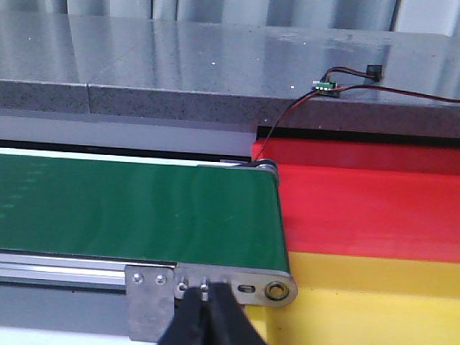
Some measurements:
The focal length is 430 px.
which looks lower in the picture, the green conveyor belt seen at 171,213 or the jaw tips the jaw tips
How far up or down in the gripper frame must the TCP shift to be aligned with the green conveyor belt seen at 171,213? down by 5.9cm
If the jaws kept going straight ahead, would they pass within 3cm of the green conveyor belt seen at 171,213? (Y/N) N
